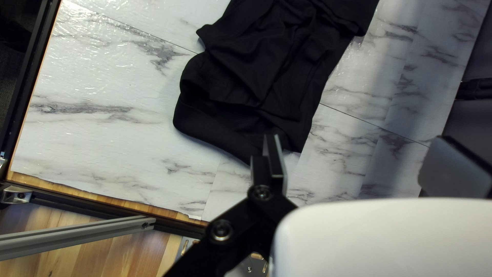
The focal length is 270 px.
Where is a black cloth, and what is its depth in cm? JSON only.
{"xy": [277, 40], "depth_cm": 45.3}
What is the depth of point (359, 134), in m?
0.556
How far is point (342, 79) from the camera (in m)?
0.532
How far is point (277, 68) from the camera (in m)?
0.457
